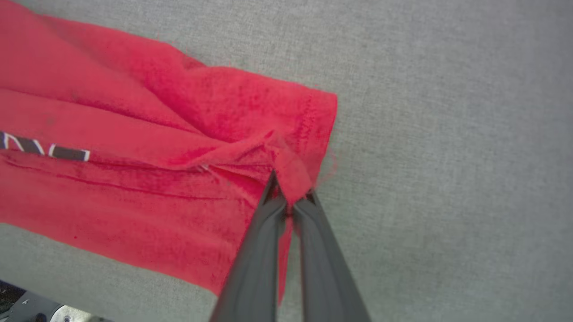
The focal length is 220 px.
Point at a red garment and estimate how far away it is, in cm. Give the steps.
Pixel: (181, 129)
Opposite edges: (108, 257), (172, 46)
Span in the image = √((172 − 108)² + (257 − 46)²) = 220 px
Real span ≈ 14.3 cm
Distance from the camera = focal length × real span / span in the image = 220 × 14.3 / 220 = 14.3 cm
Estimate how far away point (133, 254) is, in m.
0.14
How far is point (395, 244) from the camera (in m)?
0.14
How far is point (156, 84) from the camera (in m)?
0.14
